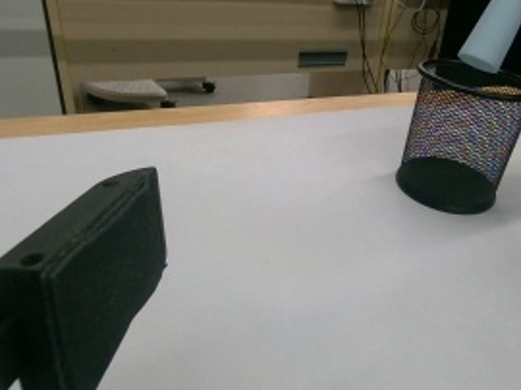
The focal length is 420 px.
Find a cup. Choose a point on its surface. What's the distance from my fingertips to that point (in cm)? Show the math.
Where the fingertips would meet: pixel (346, 186), depth ≈ 11.4 cm
Cup: pixel (473, 103), depth ≈ 28.4 cm
Ahead = object depth - fingertip depth = 28.4 - 11.4 = 17.0 cm
Right of the fingertips ≈ 10.1 cm
Down from the fingertips ≈ -4.5 cm
Straight-line distance = √(ahead² + right² + down²) = √(17.0² + 10.1² + (-4.5)²) = 20.3 cm
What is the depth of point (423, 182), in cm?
32.7
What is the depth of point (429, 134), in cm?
31.4
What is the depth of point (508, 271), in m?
0.267
